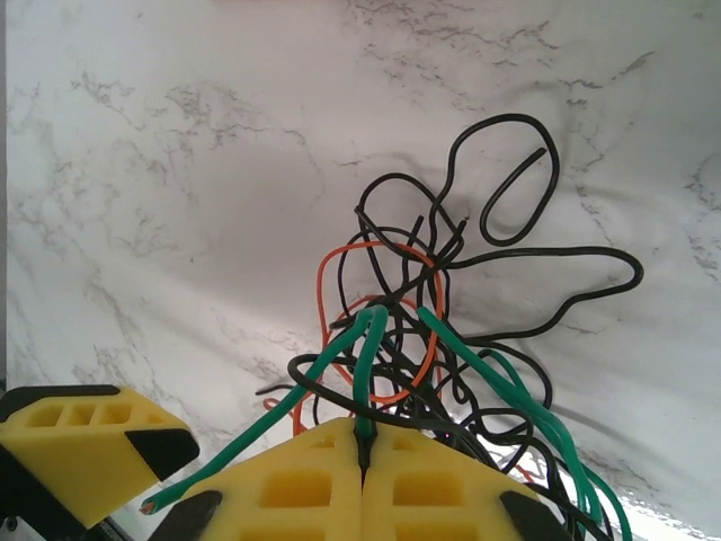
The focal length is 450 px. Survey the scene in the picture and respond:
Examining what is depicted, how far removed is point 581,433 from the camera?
0.175 metres

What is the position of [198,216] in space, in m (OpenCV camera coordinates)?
(-0.108, -0.038, 0.296)

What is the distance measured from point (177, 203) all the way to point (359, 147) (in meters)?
0.155

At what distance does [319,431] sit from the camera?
8.3 cm

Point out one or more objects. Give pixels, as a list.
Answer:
- green cable [364,349]

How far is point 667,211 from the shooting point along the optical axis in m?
0.154

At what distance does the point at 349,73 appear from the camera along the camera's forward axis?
22.1 cm

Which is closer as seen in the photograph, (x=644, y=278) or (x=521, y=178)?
(x=644, y=278)

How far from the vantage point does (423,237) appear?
20.7 cm

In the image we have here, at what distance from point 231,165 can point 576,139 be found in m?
0.195

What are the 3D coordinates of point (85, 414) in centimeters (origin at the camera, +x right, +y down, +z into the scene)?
(-10.4, 5.3, 16.6)

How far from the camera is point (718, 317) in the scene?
5.85 inches

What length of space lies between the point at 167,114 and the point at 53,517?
0.247 meters

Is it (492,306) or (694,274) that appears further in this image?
(492,306)

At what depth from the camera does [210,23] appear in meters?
0.275

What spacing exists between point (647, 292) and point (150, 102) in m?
0.327

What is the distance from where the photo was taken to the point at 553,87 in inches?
6.71
